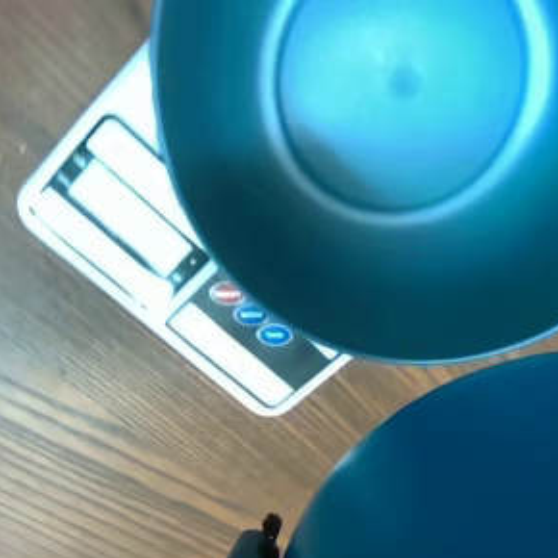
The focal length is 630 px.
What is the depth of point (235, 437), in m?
0.327
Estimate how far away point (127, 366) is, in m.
0.304
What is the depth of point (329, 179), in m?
0.246
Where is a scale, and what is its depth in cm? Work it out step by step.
Pixel: (101, 210)
Edges: (77, 122), (268, 415)
Apparent size = sqrt((268 - 77)^2 + (415 - 122)^2) = 350 px
Actual size: about 15.4 cm
Distance = focal length * actual size / apparent size = 630 * 15.4 / 350 = 27.7 cm
